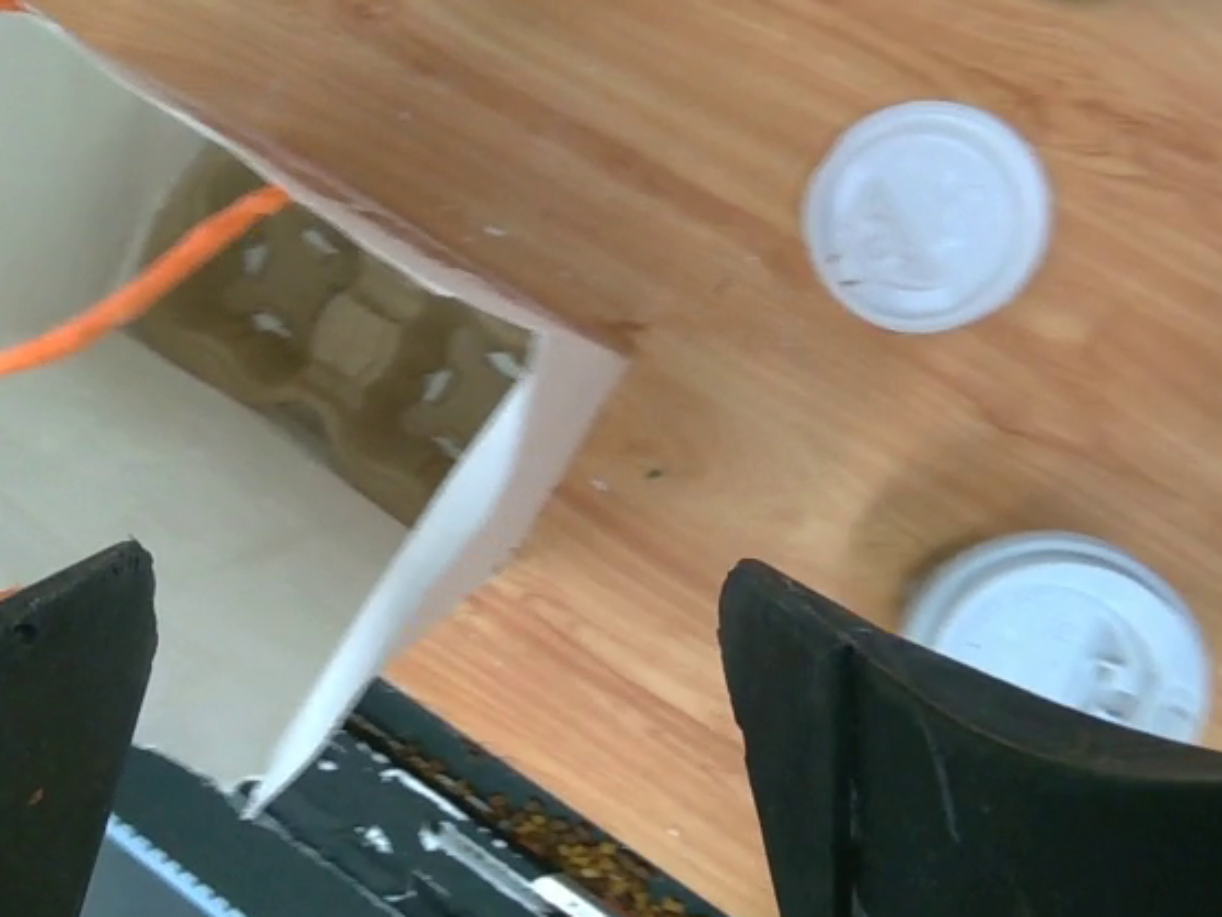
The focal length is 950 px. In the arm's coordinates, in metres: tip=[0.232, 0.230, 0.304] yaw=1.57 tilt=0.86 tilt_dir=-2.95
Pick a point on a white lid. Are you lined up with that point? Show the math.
White lid: at (930, 188)
Where the gripper would land, going straight down: (607, 466)
Gap right in the image ~ 0.134 m
Gap up in the image ~ 0.116 m
Image right, in the arm's axes = (cos(yaw), sin(yaw)) = (cos(1.57), sin(1.57)) = (0.001, 1.000)
Image up, in the arm's axes = (-sin(yaw), cos(yaw)) = (-1.000, 0.001)
Move = gap right * image right + gap up * image up = 0.134 * (0.001, 1.000) + 0.116 * (-1.000, 0.001) = (-0.116, 0.134) m
Goal = tip + move = (0.232, 0.230) + (-0.116, 0.134) = (0.116, 0.364) m
Distance to move = sqrt((-0.116)**2 + 0.134**2) = 0.177 m
Lined up (within 0.02 m)? 0.177 >= 0.02, so no
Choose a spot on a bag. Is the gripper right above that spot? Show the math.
Bag: at (321, 425)
Where the gripper would land, going straight down: (607, 466)
Gap right in the image ~ -0.121 m
Gap up in the image ~ 0.020 m
Image right, in the arm's axes = (cos(yaw), sin(yaw)) = (cos(1.57), sin(1.57)) = (0.001, 1.000)
Image up, in the arm's axes = (-sin(yaw), cos(yaw)) = (-1.000, 0.001)
Move = gap right * image right + gap up * image up = -0.121 * (0.001, 1.000) + 0.020 * (-1.000, 0.001) = (-0.020, -0.121) m
Goal = tip + move = (0.232, 0.230) + (-0.020, -0.121) = (0.212, 0.109) m
Distance to move = sqrt((-0.020)**2 + (-0.121)**2) = 0.123 m
Lined up (within 0.02 m)? 0.123 >= 0.02, so no
